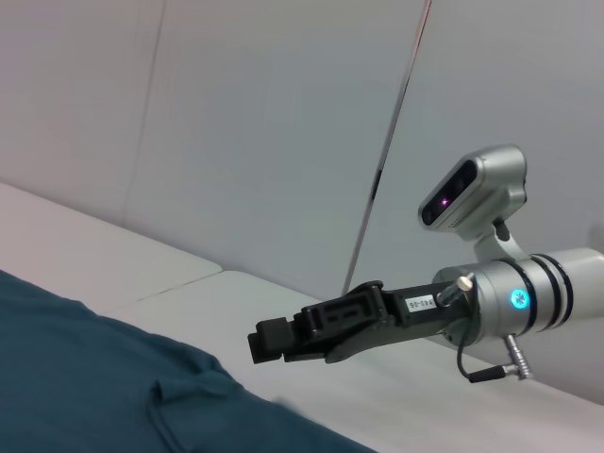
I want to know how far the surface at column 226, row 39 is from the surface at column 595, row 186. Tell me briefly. That's roughly 52.5 cm.
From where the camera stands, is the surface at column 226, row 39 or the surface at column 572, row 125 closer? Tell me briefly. Looks like the surface at column 572, row 125.
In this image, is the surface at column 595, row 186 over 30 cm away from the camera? yes
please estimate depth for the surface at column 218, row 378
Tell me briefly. 47.8 cm from the camera.
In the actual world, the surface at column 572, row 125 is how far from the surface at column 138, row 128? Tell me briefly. Best guess: 61.6 cm.
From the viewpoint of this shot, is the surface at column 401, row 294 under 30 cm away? no
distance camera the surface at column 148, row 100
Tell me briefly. It's roughly 89.4 cm from the lens.
